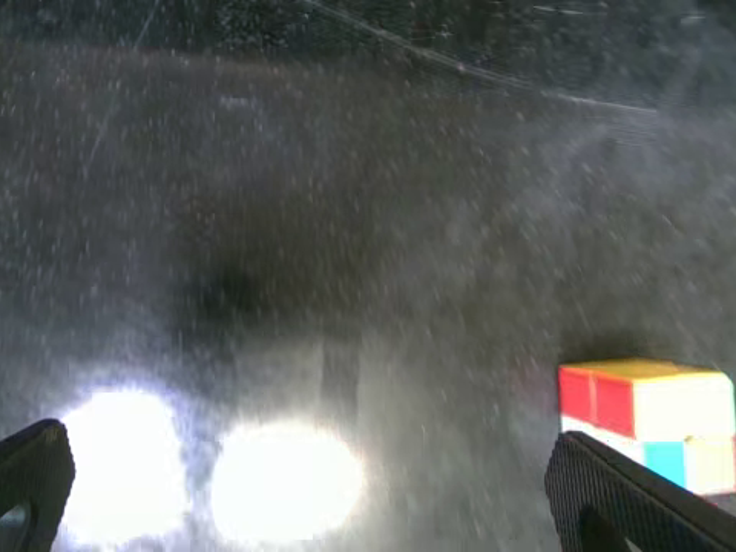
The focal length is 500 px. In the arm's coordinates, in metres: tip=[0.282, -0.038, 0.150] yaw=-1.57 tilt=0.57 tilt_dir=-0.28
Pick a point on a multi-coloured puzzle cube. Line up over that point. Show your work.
Multi-coloured puzzle cube: at (652, 405)
Spot straight below the gripper: (262, 358)
Error right in the image ≈ 0.167 m
Error up in the image ≈ -0.015 m
Image right, in the arm's axes = (cos(yaw), sin(yaw)) = (cos(-1.57), sin(-1.57)) = (0.001, -1.000)
Image up, in the arm's axes = (-sin(yaw), cos(yaw)) = (1.000, 0.001)
Move = error right × image right + error up × image up = 0.167 × (0.001, -1.000) + (-0.015) × (1.000, 0.001) = (-0.015, -0.167) m
New position = tip + move = (0.282, -0.038) + (-0.015, -0.167) = (0.267, -0.205) m
Length of the move = √((-0.015)² + (-0.167)²) = 0.168 m
Already lined up (within 0.02 m)? 0.168 ≥ 0.02, so no
